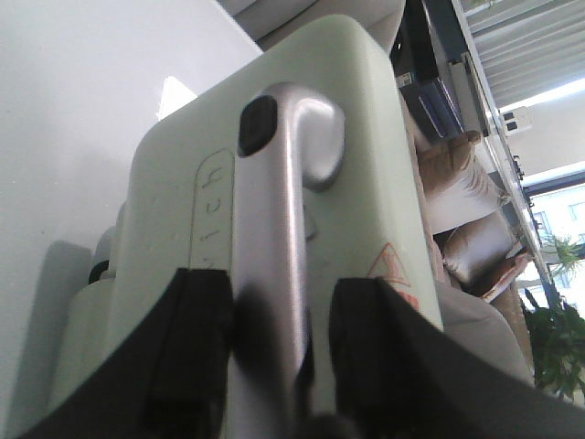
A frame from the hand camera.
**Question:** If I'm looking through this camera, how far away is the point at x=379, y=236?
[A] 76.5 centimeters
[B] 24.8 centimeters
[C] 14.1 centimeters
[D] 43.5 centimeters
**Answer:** C

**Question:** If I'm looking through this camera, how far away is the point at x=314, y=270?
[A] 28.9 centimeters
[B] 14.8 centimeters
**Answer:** B

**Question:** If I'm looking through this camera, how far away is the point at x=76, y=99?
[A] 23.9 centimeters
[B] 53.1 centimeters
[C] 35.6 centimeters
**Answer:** C

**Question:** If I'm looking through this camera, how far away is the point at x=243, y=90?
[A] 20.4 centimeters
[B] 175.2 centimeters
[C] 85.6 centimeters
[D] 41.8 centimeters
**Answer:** A

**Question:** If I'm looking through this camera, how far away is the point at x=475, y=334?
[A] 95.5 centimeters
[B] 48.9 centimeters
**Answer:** A

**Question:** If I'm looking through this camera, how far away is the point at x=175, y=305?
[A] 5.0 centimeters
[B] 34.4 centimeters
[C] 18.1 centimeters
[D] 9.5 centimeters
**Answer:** D

